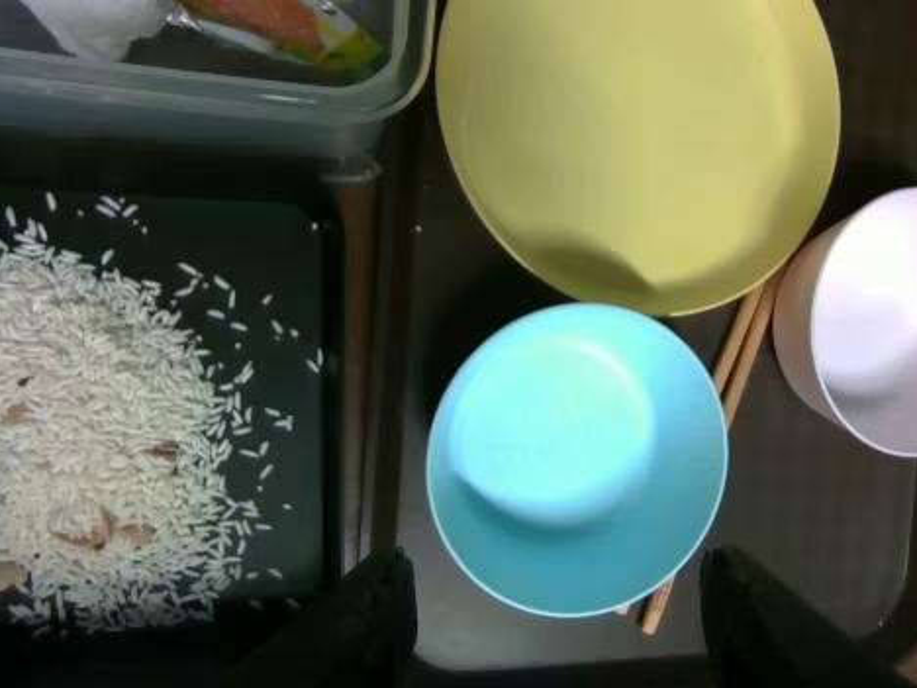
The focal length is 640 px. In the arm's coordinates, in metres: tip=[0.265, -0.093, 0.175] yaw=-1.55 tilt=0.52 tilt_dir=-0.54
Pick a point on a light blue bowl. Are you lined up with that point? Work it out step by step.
Light blue bowl: at (577, 449)
Going straight down, the gripper lands at: (434, 435)
Offset right in the picture ~ 0.067 m
Offset up in the picture ~ -0.013 m
Picture right, in the arm's axes = (cos(yaw), sin(yaw)) = (cos(-1.55), sin(-1.55)) = (0.021, -1.000)
Picture up, in the arm's axes = (-sin(yaw), cos(yaw)) = (1.000, 0.021)
Move = offset right * picture right + offset up * picture up = 0.067 * (0.021, -1.000) + (-0.013) * (1.000, 0.021) = (-0.012, -0.067) m
Goal = tip + move = (0.265, -0.093) + (-0.012, -0.067) = (0.253, -0.160) m
Distance to move = sqrt((-0.012)**2 + (-0.067)**2) = 0.068 m
Lined up (within 0.02 m)? 0.068 >= 0.02, so no
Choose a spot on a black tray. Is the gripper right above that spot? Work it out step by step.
Black tray: at (837, 510)
Going straight down, the gripper lands at: (434, 435)
Offset right in the picture ~ 0.210 m
Offset up in the picture ~ -0.051 m
Picture right, in the arm's axes = (cos(yaw), sin(yaw)) = (cos(-1.55), sin(-1.55)) = (0.021, -1.000)
Picture up, in the arm's axes = (-sin(yaw), cos(yaw)) = (1.000, 0.021)
Move = offset right * picture right + offset up * picture up = 0.210 * (0.021, -1.000) + (-0.051) * (1.000, 0.021) = (-0.047, -0.211) m
Goal = tip + move = (0.265, -0.093) + (-0.047, -0.211) = (0.218, -0.304) m
Distance to move = sqrt((-0.047)**2 + (-0.211)**2) = 0.216 m
Lined up (within 0.02 m)? 0.216 >= 0.02, so no
